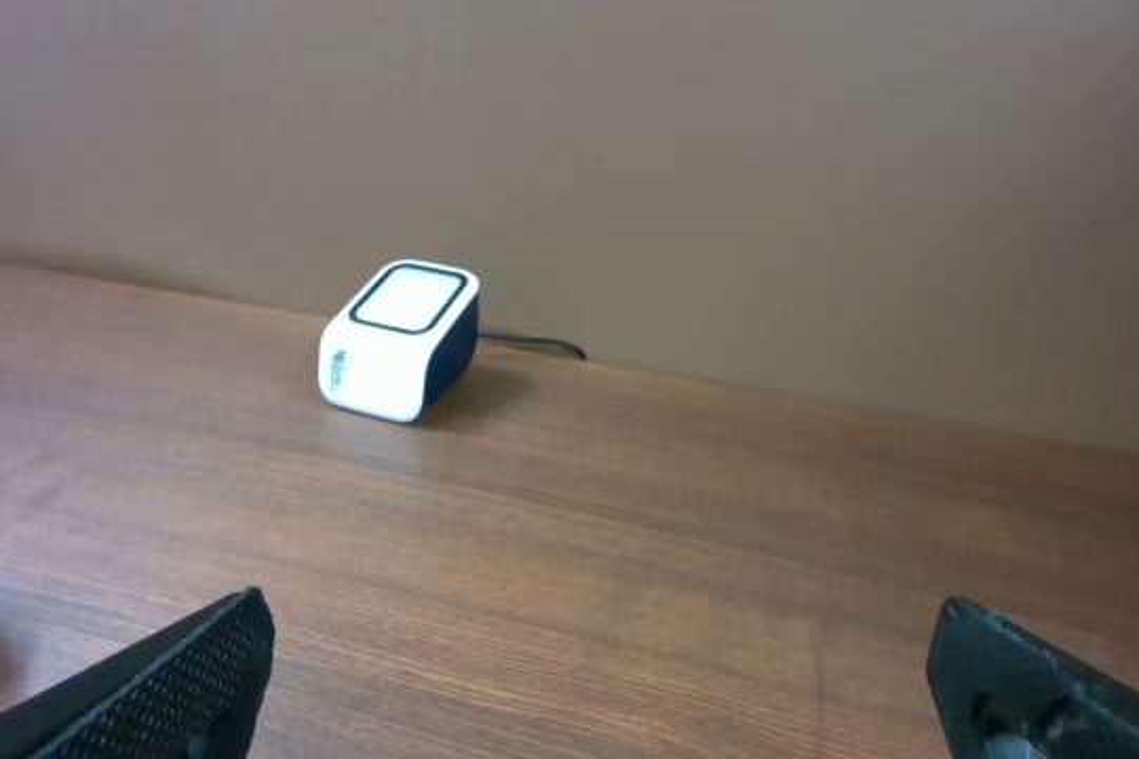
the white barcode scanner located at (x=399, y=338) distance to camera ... 496 mm.
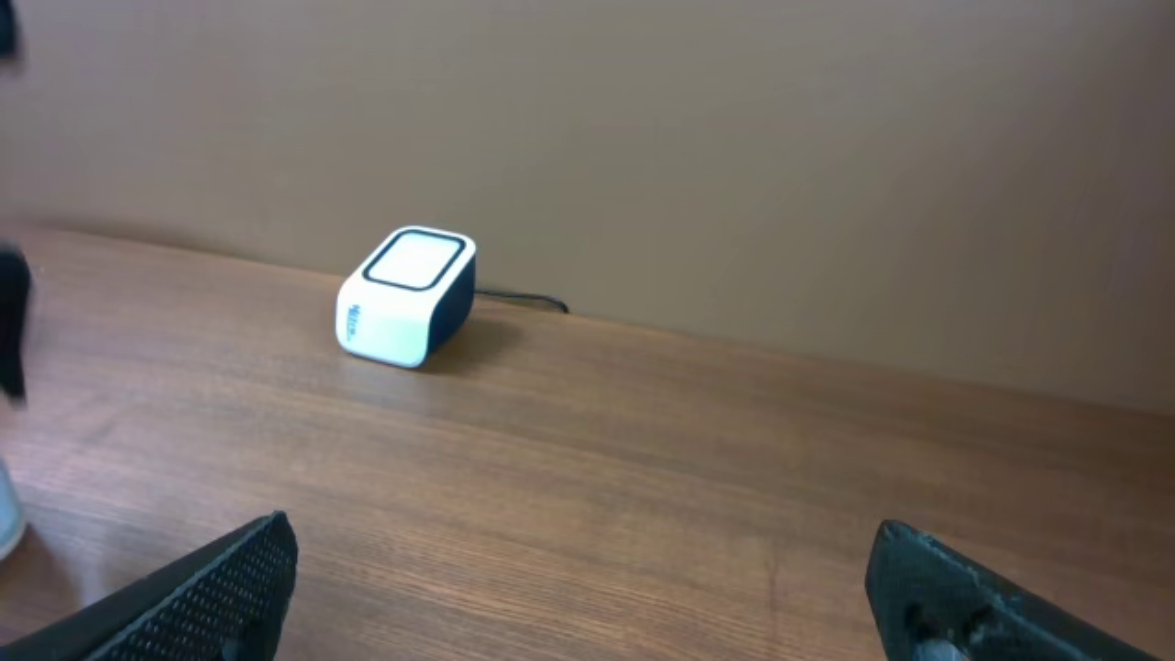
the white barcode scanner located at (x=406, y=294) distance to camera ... 496 mm.
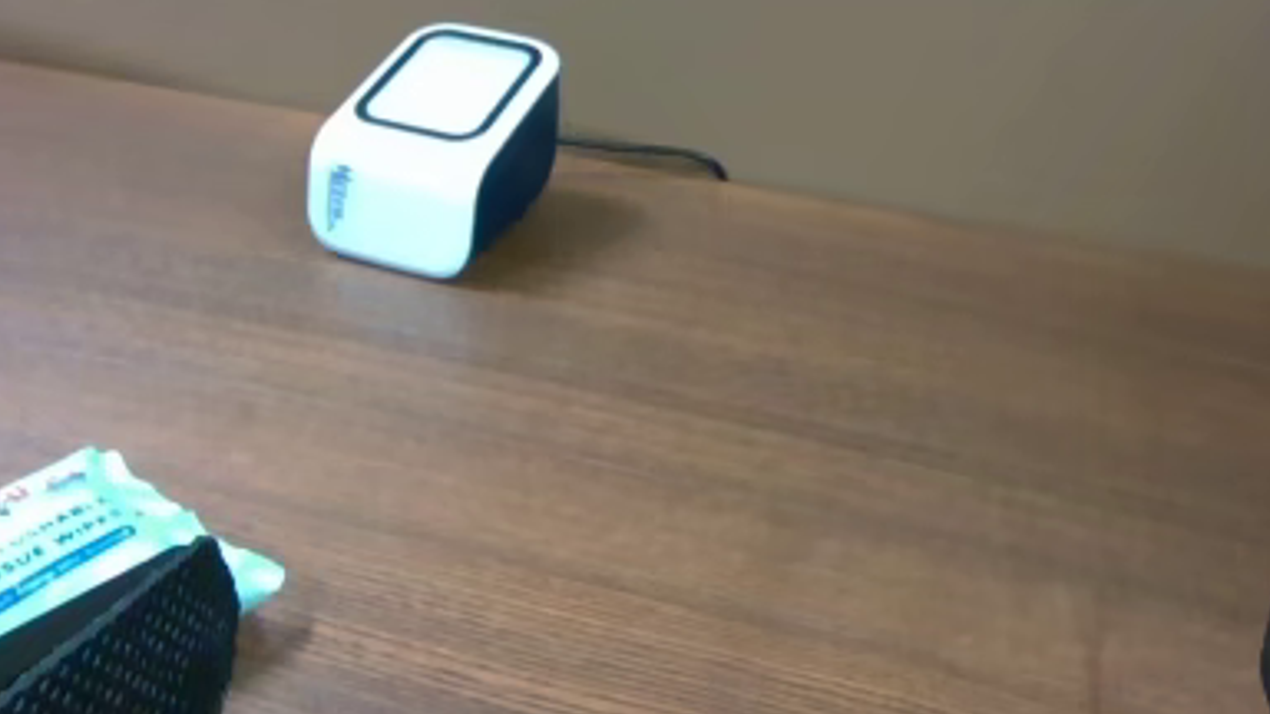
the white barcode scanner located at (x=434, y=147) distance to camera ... 496 mm.
